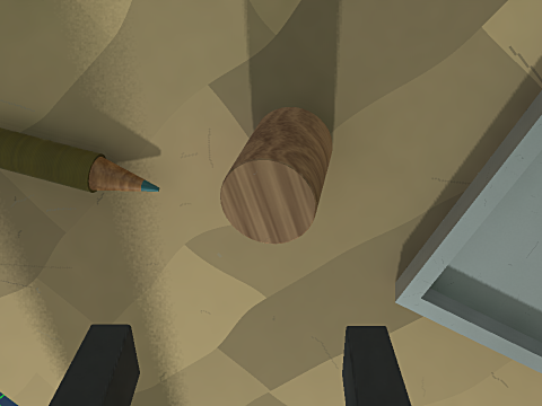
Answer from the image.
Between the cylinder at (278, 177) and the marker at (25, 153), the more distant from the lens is the marker.
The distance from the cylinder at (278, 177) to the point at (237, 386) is 15.1 centimeters.
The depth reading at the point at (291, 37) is 17.6 centimeters.
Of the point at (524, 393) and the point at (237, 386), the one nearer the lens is the point at (524, 393).
